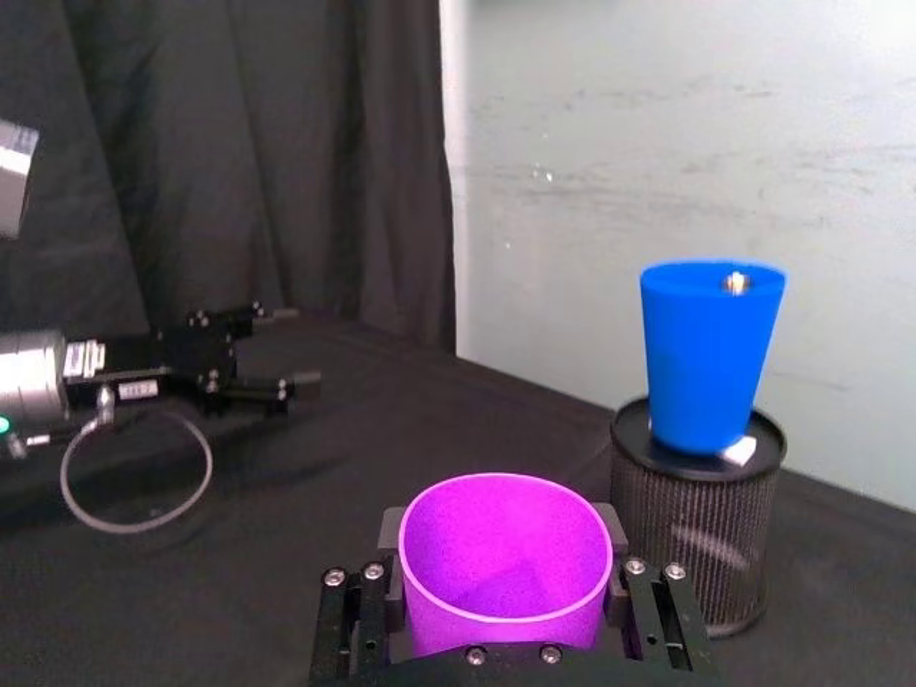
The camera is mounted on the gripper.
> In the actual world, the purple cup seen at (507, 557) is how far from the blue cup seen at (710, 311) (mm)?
roughly 137 mm
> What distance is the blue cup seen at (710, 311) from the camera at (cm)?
I'd say 23.4 cm.
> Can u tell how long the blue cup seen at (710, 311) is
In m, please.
Roughly 0.096 m at its longest.
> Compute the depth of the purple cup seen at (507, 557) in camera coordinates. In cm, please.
16.7 cm from the camera.
